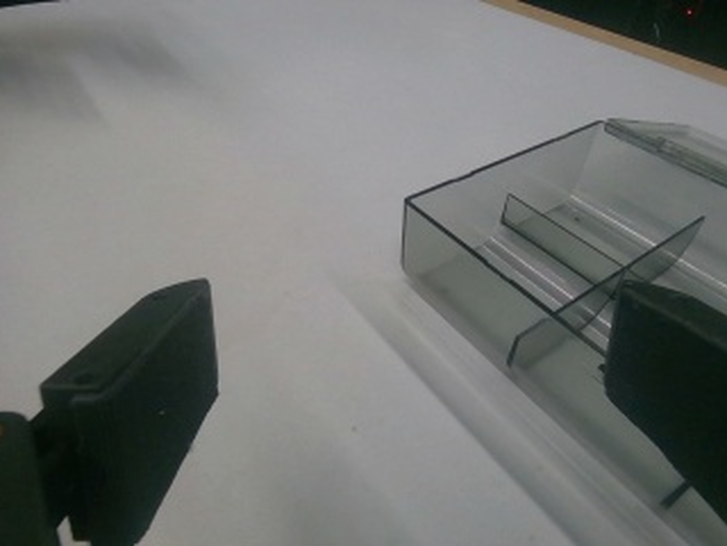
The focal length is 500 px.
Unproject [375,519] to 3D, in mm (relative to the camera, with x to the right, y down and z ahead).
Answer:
(4, 72, 145)

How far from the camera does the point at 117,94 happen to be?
1.137 ft

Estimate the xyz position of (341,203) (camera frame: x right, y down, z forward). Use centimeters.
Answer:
(-1.1, -3.6, 25.9)

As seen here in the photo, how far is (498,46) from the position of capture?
44.3 cm

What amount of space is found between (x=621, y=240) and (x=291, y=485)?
0.19 metres

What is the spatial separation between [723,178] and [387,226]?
14.5cm

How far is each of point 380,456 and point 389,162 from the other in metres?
0.18

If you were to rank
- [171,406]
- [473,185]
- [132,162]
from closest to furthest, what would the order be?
[171,406], [473,185], [132,162]

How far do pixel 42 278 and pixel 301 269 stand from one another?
0.369 feet

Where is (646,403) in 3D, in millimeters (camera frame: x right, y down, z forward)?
(51, 23, 89)

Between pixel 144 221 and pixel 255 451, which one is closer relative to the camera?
pixel 255 451

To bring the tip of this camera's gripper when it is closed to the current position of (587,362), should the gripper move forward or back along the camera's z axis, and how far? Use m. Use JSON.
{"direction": "forward", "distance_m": 0.027}

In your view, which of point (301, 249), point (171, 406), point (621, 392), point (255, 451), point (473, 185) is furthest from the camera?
point (301, 249)

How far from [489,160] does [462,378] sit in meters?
0.16

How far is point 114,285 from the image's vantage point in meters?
0.21

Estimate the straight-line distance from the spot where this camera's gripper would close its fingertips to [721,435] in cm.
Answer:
6.3

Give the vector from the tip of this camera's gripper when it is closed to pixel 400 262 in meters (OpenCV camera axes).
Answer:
(0.009, -0.011, 0.097)

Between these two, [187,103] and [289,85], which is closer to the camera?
[187,103]

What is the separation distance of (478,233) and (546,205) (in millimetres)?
49

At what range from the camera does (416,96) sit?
1.174 feet

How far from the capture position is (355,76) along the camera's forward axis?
38.2cm

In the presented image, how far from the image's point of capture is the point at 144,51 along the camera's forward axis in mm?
408

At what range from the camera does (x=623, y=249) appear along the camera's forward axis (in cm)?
23.7

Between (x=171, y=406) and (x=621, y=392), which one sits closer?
(x=171, y=406)

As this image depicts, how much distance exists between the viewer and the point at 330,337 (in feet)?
0.64

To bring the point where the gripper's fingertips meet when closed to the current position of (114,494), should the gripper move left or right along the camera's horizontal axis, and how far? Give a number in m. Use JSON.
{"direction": "left", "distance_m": 0.038}

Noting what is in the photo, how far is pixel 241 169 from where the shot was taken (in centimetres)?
28.0
